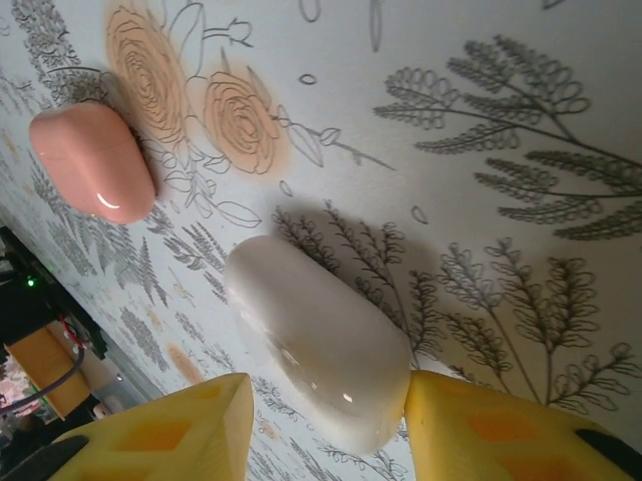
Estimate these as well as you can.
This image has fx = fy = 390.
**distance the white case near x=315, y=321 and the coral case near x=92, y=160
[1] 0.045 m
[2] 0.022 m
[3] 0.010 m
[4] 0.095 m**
4

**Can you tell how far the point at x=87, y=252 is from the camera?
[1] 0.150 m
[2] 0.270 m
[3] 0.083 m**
2

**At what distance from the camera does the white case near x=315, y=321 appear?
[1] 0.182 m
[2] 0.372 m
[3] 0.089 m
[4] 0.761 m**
3

